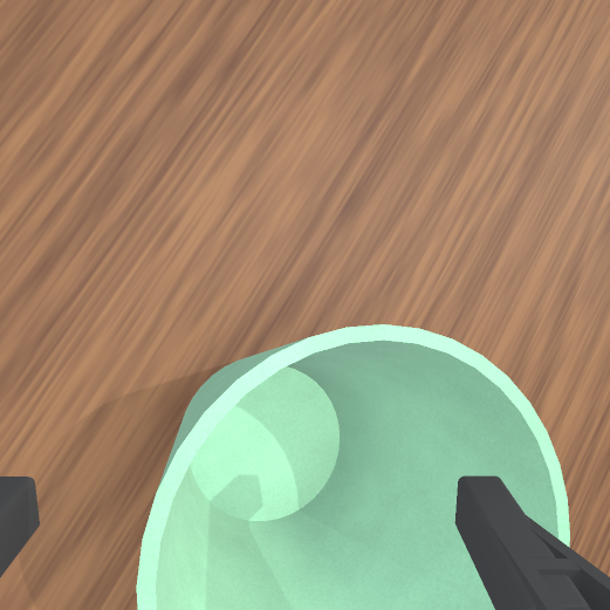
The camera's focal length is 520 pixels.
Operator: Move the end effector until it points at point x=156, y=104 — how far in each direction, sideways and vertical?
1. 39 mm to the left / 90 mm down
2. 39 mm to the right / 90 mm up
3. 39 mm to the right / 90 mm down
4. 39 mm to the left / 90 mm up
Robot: 4
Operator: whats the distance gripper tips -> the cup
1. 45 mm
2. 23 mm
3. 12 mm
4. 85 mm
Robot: 4
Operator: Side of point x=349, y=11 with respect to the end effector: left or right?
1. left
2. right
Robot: 2
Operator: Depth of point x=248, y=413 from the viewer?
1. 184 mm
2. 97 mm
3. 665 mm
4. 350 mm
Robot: 1
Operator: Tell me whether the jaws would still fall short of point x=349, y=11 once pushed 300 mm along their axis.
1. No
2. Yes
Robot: 1
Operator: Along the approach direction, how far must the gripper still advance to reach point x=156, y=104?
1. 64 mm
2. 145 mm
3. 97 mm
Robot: 3
